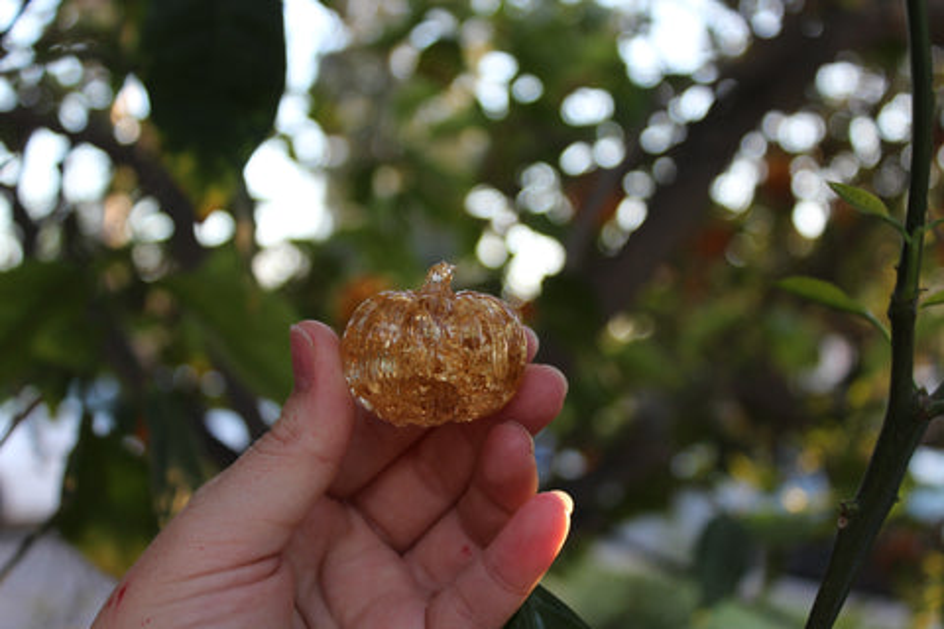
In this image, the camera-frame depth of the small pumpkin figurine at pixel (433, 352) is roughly 26 cm.
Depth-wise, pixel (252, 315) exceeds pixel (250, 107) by 5 cm.
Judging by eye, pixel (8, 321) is 31 cm from the camera.
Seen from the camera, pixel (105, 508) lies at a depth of 35 cm.
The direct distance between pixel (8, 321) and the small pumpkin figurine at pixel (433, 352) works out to 13 cm.
